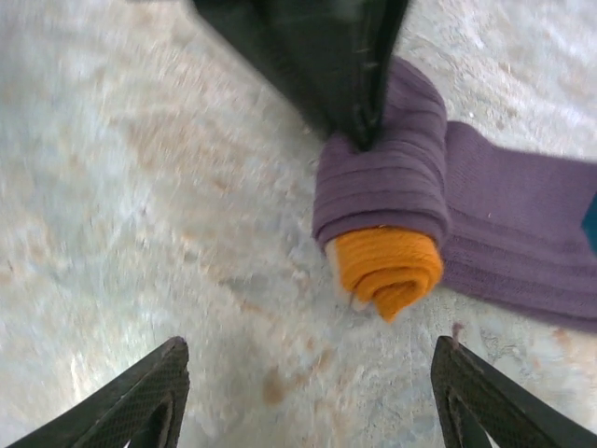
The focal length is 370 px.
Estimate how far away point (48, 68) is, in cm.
16.9
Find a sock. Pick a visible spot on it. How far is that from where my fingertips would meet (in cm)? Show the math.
Where the fingertips would meet: pixel (309, 358), depth ~ 9.5 cm
Sock: pixel (386, 266), depth ~ 11.0 cm
Ahead = object depth - fingertip depth = 11.0 - 9.5 = 1.5 cm
Right of the fingertips ~ 2.3 cm
Down from the fingertips ~ -2.2 cm
Straight-line distance = sqrt(ahead**2 + right**2 + down**2) = sqrt(1.5**2 + 2.3**2 + (-2.2)**2) = 3.5 cm
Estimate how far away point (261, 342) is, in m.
0.137
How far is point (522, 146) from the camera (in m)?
0.194
